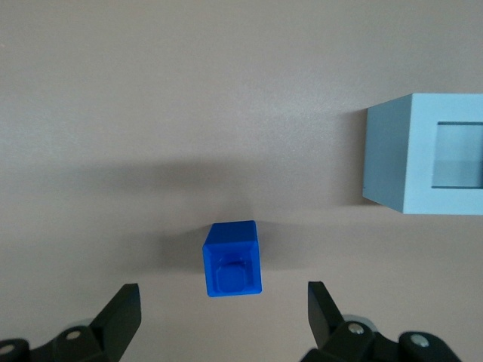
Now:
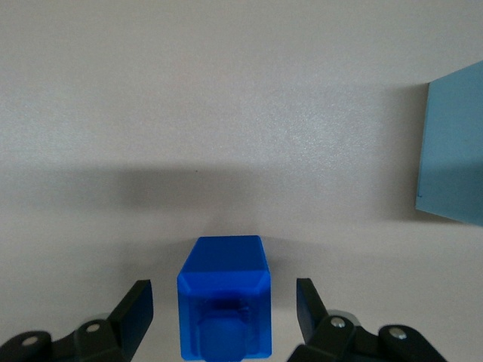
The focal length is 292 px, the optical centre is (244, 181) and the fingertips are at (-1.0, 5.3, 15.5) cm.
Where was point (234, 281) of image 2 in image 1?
[237, 247]
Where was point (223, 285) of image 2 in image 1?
[230, 250]
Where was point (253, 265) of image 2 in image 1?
[248, 238]
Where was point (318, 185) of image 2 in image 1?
[293, 184]
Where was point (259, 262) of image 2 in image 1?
[252, 236]
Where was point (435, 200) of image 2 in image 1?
[374, 191]
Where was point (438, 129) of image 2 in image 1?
[372, 142]
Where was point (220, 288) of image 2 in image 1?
[229, 252]
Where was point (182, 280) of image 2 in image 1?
[205, 248]
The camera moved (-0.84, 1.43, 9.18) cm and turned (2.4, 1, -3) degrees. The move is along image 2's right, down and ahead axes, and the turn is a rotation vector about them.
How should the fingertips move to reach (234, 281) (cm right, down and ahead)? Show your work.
Same point in image 1: (237, 247)
Lens distortion: small
With the camera's turn undone = (237, 247) rotated by (-2.4, -1, 3) degrees = (228, 259)
Disparity in y = 259 - 281 = -22 px
Pixels from centre = 259 - 181 = 78 px
Depth = (focal length × move down - pixels from centre × move ahead) / disparity = (292 × 1.43 - 78 × 9.18) / (-22) = (417.56 - 716.04) / (-22) = -298.48 / (-22) = 13.6 cm
Right of the camera = (x - centre x) × depth / focal length = (234 - 244) × 13.6 / 292 = -0.5 cm
Down from the camera = (y - centre y) × depth / focal length = (281 - 181) × 13.6 / 292 = 4.7 cm
From the fingertips = (right, down, depth) - fingertips = (-0.5, 4.7, 13.6) - (-1.0, 5.3, 15.5) = (0.5, -0.6, -1.9) cm
Would closing now pinch that exact spot? yes
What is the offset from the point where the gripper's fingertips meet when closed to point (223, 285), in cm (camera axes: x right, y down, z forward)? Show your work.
Same point in image 1: (230, 250)
Lens distortion: small
With the camera's turn undone = (230, 250) rotated by (-2.4, -1, 3) degrees = (221, 262)
Disparity in y = 262 - 285 = -23 px
Pixels from centre = 262 - 181 = 81 px
Depth = (focal length × move down - pixels from centre × move ahead) / disparity = (292 × 1.43 - 81 × 9.18) / (-23) = (417.56 - 743.58) / (-23) = -326.02 / (-23) = 14.2 cm
Right of the camera = (x - centre x) × depth / focal length = (223 - 244) × 14.2 / 292 = -1.0 cm
Down from the camera = (y - centre y) × depth / focal length = (285 - 181) × 14.2 / 292 = 5.1 cm
From the fingertips = (right, down, depth) - fingertips = (-1.0, 5.1, 14.2) - (-1.0, 5.3, 15.5) = (0.0, -0.2, -1.3) cm
Would closing now pinch that exact spot? yes
